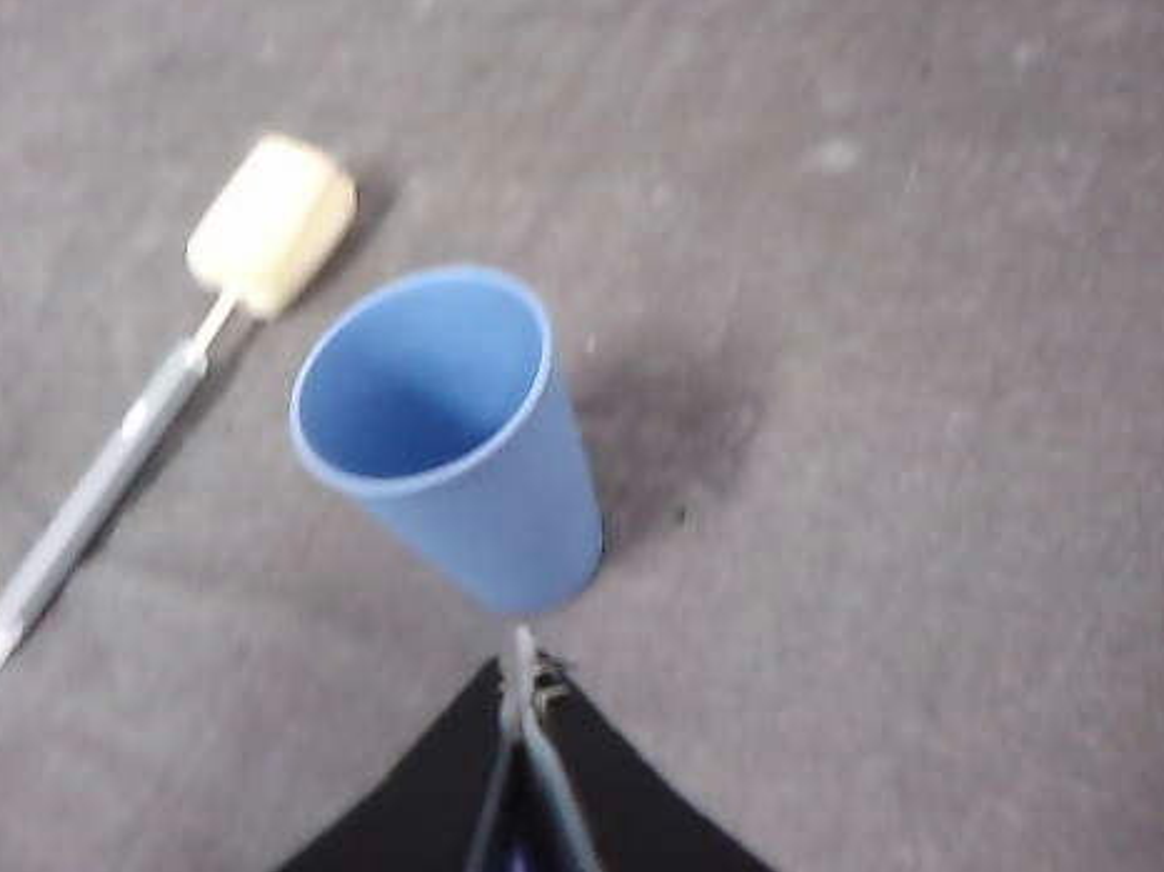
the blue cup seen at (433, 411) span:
4.4 inches
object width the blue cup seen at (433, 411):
3.0 inches
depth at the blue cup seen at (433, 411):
15.3 inches
